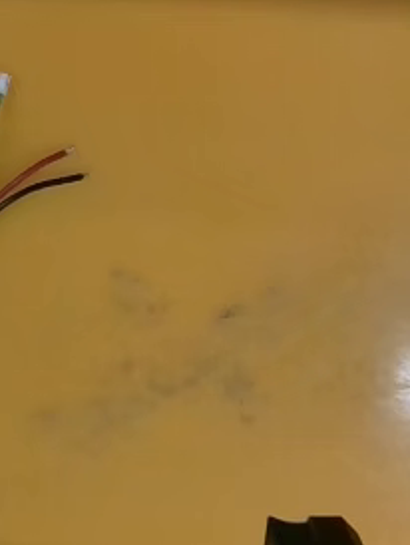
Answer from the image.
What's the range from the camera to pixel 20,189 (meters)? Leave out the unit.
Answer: 0.229
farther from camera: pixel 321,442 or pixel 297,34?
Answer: pixel 321,442
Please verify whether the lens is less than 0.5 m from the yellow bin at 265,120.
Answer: yes
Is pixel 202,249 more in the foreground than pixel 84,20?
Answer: no
